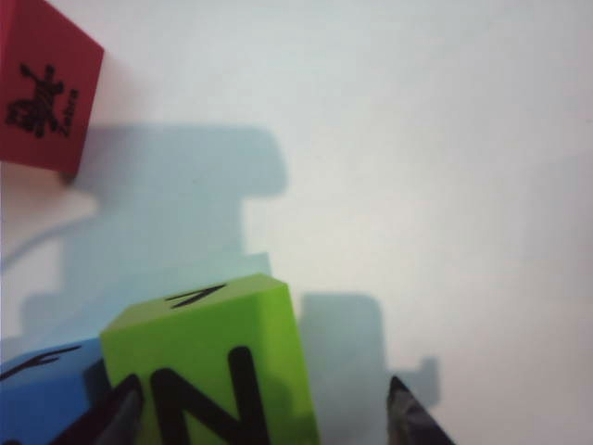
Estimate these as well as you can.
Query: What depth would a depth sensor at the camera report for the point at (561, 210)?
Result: 6.4 inches
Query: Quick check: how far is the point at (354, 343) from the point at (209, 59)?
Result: 4.9 inches
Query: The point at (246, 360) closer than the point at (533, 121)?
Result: Yes
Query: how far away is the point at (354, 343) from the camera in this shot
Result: 6.5 inches
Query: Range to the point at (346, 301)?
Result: 6.5 inches
